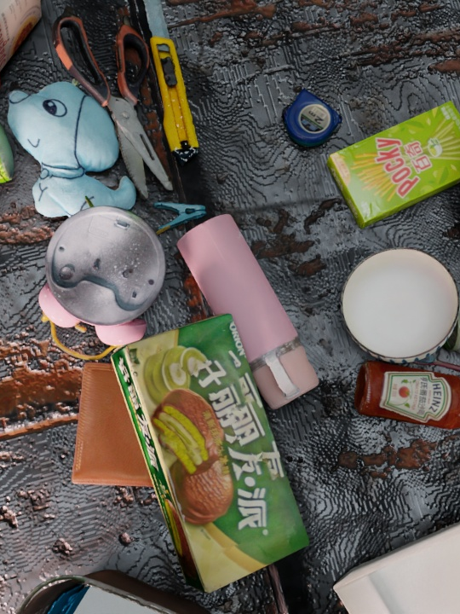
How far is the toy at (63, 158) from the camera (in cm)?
82.3
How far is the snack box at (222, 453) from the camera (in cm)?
74.7
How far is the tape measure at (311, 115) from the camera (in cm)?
86.0
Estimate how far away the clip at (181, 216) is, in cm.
83.7
